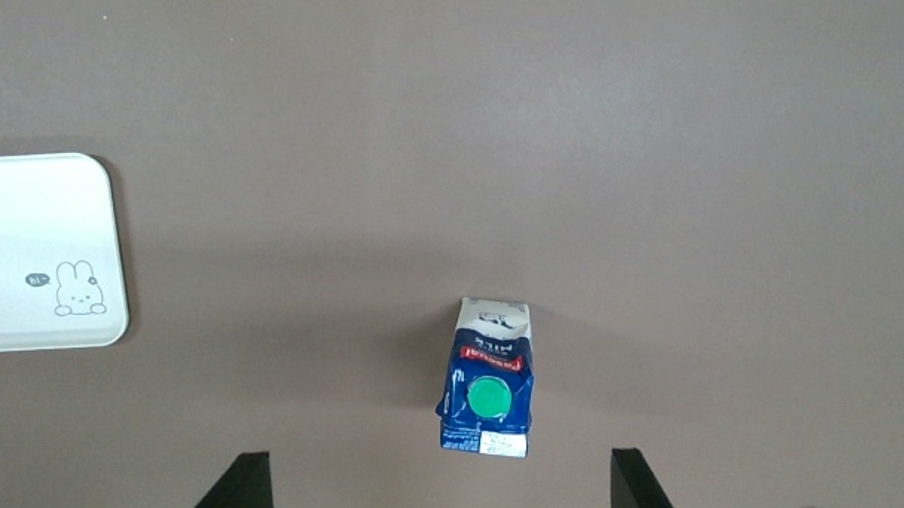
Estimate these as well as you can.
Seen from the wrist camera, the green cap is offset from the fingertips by 0.9 inches right.
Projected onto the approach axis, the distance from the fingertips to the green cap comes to 11.5 inches.
